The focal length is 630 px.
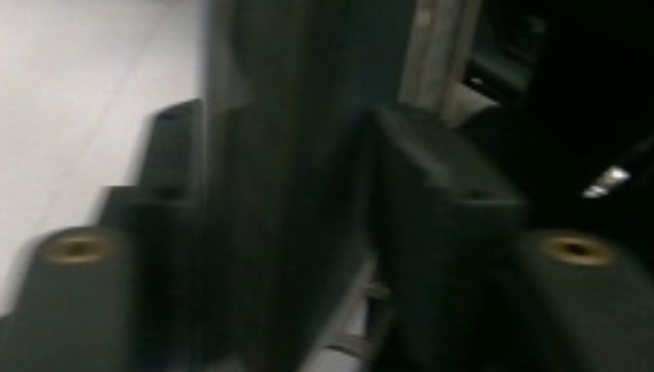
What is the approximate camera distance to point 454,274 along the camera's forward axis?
8.0 cm

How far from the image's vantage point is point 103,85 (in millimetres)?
232

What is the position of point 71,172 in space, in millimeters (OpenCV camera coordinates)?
(-85, -4, 201)

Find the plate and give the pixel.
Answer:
(274, 210)

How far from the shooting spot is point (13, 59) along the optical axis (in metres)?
0.221

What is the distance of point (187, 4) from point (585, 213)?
0.208 meters

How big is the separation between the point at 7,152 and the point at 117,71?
60 mm

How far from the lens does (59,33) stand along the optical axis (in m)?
0.239

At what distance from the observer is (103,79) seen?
0.233m

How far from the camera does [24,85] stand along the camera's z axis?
21.6cm

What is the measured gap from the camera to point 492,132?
333mm

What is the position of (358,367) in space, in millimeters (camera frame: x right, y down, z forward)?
(10, 59, 204)

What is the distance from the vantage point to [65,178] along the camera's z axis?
0.199 metres
